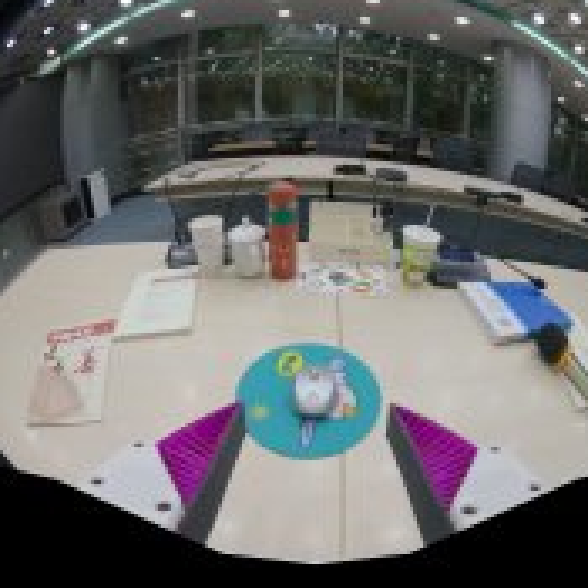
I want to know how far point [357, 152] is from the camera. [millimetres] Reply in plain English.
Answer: The z-distance from the camera to point [357, 152] is 2925 millimetres.
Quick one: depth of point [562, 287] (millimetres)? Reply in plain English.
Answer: From the viewpoint of this photo, point [562, 287] is 673 millimetres away.
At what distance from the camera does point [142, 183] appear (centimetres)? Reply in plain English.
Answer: Relative to the camera, point [142, 183] sits at a depth of 488.6 centimetres.
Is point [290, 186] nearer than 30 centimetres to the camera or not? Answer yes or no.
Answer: No.
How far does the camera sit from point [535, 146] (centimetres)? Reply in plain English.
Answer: The range from the camera to point [535, 146] is 244.6 centimetres.
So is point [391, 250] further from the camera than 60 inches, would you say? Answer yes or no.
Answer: No.
